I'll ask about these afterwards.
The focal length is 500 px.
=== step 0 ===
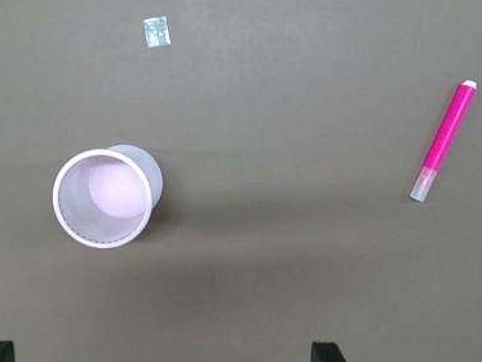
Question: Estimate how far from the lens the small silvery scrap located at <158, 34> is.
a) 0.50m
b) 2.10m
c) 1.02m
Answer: a

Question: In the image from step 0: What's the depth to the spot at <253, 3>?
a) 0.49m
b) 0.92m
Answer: a

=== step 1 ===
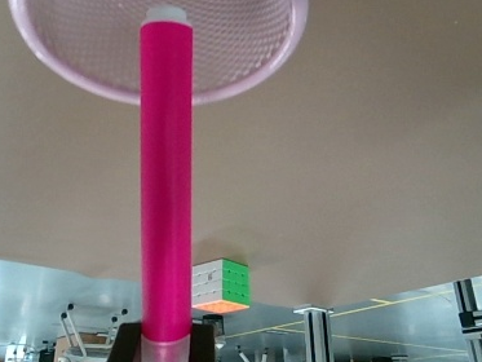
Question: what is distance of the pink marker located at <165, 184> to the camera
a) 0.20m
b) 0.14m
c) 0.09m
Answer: b

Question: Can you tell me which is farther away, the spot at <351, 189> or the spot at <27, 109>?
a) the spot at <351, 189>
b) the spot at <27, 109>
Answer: a

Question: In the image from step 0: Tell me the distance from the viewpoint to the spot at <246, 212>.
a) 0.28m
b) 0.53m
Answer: b

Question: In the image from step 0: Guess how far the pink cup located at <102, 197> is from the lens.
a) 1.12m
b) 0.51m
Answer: b

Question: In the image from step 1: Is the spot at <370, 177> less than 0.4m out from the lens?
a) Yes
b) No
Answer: b

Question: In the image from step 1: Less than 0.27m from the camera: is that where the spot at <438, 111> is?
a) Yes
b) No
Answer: b

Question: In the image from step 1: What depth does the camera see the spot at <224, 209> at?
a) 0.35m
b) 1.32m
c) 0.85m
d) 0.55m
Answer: d

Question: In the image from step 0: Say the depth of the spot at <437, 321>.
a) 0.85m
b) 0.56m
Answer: b

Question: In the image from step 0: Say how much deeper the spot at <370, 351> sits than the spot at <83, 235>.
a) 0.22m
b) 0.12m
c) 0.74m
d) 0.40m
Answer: b

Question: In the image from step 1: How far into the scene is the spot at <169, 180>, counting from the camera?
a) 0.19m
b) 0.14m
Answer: b

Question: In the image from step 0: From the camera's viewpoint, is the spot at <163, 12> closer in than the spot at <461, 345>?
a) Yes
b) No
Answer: a

